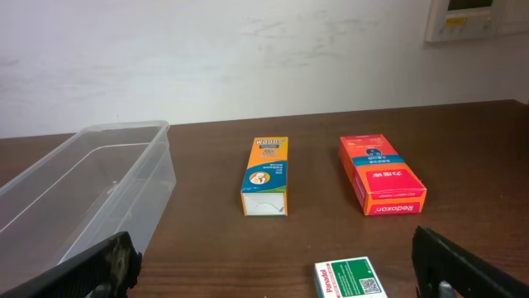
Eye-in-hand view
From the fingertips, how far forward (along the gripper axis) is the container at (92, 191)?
Around 0.262 m forward.
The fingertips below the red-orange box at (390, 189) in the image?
Yes.
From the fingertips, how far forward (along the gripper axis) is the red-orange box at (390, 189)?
Around 0.193 m forward.
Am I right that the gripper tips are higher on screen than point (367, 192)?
No.
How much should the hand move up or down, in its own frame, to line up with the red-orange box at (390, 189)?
It's 0.103 m down.
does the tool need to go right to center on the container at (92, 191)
No.
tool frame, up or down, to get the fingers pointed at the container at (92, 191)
Move the gripper down.
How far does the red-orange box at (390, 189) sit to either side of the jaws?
Something like 0.149 m right.
